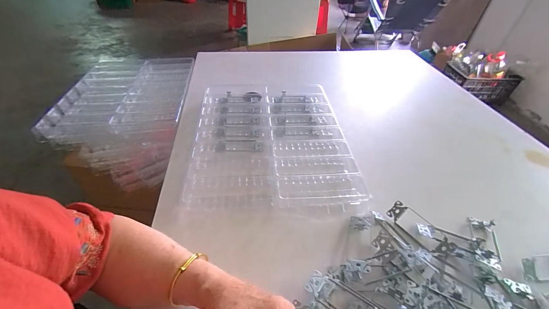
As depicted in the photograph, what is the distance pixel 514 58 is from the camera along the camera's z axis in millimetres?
1787

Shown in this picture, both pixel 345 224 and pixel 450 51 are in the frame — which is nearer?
pixel 345 224

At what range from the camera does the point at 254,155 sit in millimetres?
548

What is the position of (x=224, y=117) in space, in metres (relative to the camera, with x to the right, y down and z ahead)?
(-0.130, -0.096, 0.643)

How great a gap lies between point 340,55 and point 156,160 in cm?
78.3

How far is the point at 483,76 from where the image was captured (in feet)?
5.971

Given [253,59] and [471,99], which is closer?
[471,99]

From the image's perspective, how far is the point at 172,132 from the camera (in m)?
0.642

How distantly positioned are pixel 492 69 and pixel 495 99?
256 mm

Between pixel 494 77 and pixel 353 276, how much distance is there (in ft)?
7.115

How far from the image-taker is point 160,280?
0.298m

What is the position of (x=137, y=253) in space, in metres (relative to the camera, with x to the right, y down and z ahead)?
(-0.177, 0.127, 0.317)

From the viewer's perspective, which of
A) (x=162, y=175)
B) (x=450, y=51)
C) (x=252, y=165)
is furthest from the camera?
(x=450, y=51)

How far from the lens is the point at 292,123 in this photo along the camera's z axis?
0.633m

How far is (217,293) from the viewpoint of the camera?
260 millimetres

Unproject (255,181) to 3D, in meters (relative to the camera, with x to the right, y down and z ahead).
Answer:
(-0.038, 0.053, 0.484)

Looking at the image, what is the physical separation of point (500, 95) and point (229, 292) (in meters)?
2.448

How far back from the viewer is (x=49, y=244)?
0.245 metres

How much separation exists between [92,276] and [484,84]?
2427 millimetres

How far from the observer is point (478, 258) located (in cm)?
37.3

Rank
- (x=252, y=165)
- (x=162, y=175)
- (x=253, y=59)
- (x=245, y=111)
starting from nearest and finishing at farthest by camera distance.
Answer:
(x=252, y=165), (x=245, y=111), (x=162, y=175), (x=253, y=59)

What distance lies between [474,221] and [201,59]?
94.8cm

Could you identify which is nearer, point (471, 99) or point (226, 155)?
point (226, 155)
